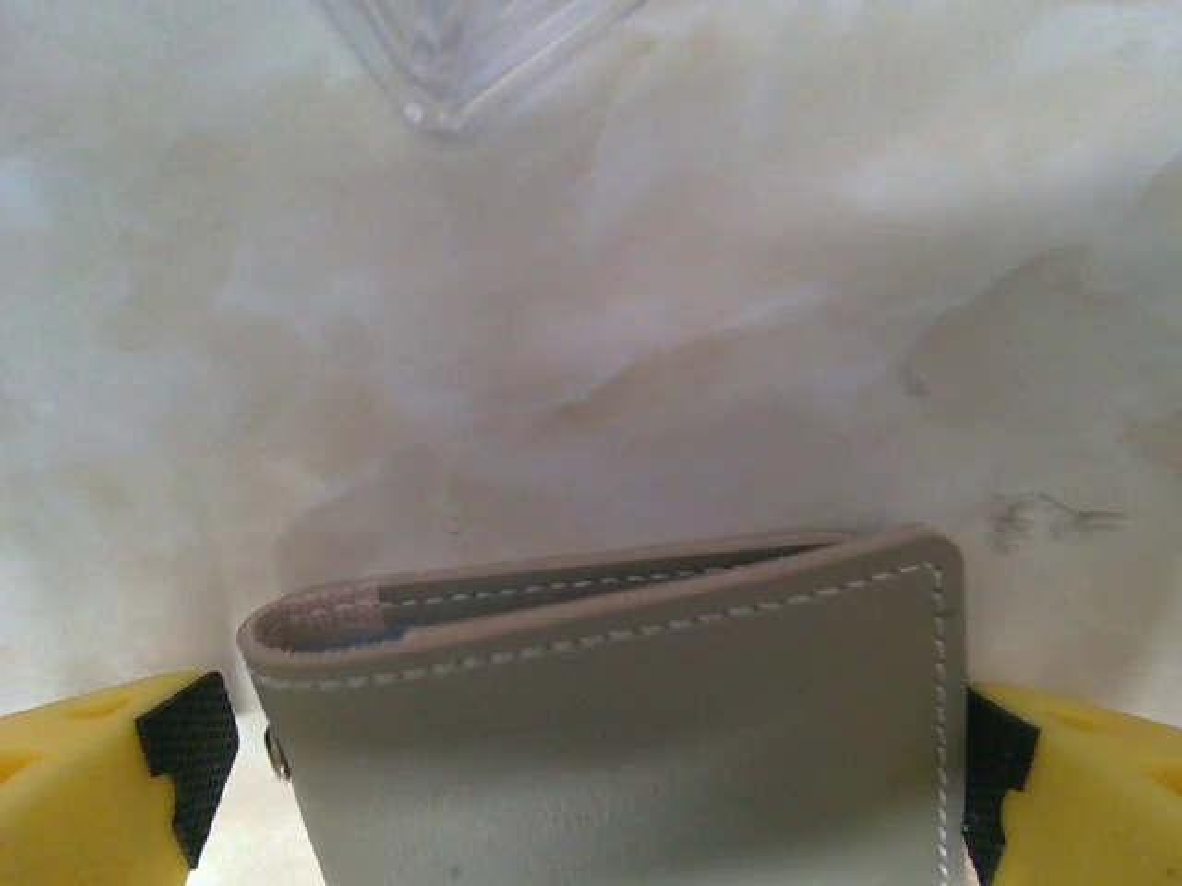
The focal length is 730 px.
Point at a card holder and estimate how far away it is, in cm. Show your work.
Location: (628, 720)
Endpoints: (263, 707), (964, 707)
Span in pixels = 964 - 263 = 701 px
Real span ≈ 7.8 cm
Distance = focal length * real span / span in pixels = 730 * 7.8 / 701 = 8.1 cm
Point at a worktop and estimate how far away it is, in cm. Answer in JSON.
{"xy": [739, 333], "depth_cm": 7.8}
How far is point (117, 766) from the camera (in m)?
0.073
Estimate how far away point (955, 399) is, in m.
0.079
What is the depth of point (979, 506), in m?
0.084
